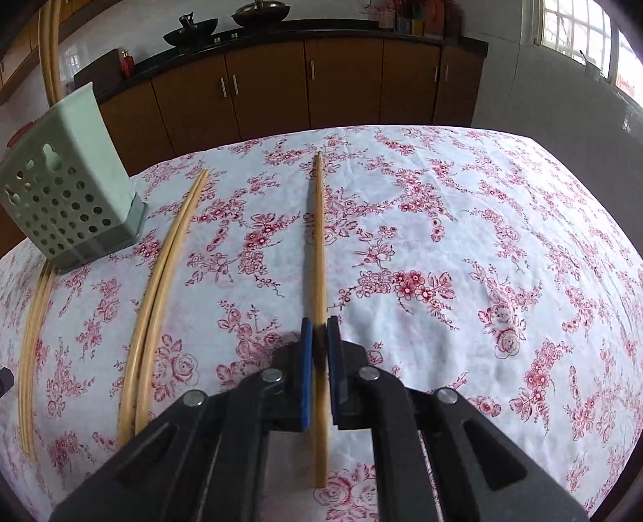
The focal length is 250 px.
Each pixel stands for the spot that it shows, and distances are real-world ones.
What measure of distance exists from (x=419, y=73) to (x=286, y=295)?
1.547m

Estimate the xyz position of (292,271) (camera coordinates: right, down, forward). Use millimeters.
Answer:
(-18, 6, 155)

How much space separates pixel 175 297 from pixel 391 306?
13.5 cm

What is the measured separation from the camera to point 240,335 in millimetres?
129

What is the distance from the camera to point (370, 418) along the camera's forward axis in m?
0.063

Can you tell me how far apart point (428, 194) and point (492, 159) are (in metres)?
0.162

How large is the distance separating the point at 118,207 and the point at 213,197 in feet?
0.290

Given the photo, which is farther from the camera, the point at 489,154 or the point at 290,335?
the point at 489,154

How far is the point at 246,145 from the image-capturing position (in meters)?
0.269

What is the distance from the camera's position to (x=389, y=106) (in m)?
1.233

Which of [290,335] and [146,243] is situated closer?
[290,335]

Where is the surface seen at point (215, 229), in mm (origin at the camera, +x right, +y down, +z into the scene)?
(-82, -24, 182)

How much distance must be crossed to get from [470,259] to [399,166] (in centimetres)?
12.1

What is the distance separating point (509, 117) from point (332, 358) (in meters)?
1.753

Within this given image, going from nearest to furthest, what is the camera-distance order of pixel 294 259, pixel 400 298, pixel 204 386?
pixel 204 386 → pixel 400 298 → pixel 294 259

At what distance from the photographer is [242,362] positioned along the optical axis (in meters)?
0.120

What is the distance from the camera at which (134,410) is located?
0.313ft

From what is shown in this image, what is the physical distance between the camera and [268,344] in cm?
12.6

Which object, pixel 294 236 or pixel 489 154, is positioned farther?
pixel 489 154

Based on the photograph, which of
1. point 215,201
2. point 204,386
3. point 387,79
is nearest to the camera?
point 204,386

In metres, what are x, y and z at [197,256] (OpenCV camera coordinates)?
(-0.088, -0.003, 0.165)

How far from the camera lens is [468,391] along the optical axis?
0.337 feet

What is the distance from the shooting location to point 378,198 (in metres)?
0.199
